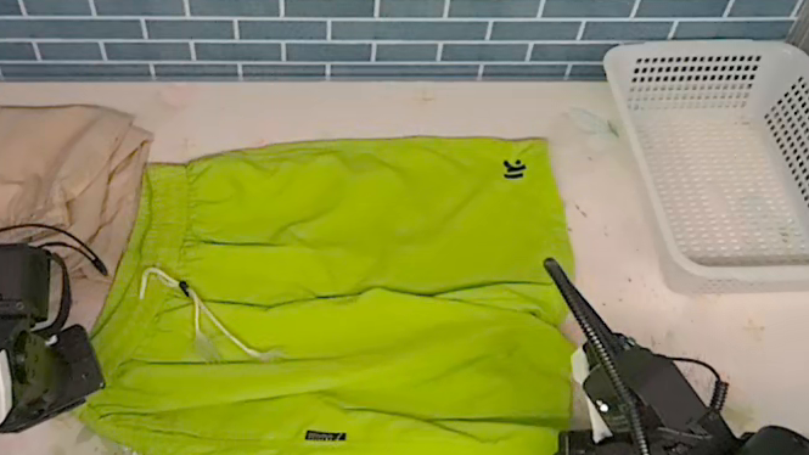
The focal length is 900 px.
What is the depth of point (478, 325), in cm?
98.5
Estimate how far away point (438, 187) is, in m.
1.140
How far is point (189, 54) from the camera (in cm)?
125.8
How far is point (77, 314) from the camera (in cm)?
101.8
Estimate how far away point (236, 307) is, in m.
0.983
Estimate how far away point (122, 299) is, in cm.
101.2
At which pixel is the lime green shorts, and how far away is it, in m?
(391, 318), 0.999 m
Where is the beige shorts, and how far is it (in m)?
(29, 180), 1.093 m
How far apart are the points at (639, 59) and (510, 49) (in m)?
0.178
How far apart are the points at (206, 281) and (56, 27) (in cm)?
43.8
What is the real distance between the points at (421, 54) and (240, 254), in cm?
41.0
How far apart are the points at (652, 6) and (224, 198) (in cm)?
62.0
